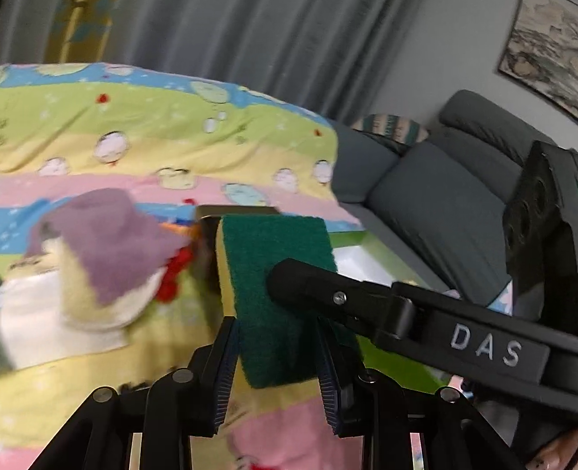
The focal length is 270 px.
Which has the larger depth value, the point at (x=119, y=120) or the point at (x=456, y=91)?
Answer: the point at (x=456, y=91)
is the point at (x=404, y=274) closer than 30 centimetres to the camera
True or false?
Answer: false
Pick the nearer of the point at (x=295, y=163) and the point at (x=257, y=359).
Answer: the point at (x=257, y=359)
